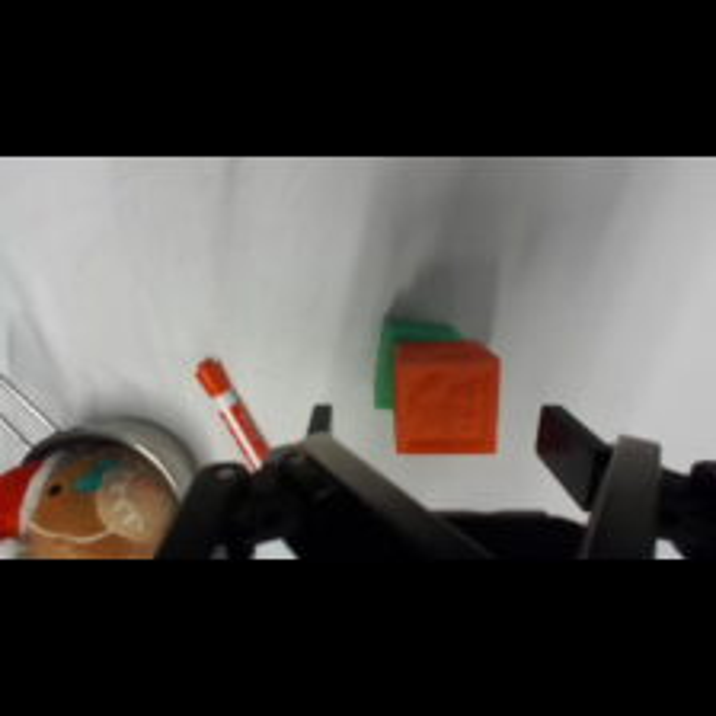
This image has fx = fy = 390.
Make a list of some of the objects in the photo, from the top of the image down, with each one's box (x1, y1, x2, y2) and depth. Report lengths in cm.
- green cube block: [374, 320, 463, 409], 26.9 cm
- orange cube block: [393, 342, 502, 454], 20.7 cm
- red marker: [195, 361, 268, 470], 30.7 cm
- metal pot: [0, 374, 195, 499], 30.0 cm
- gingerbread plush toy: [0, 448, 176, 559], 26.7 cm

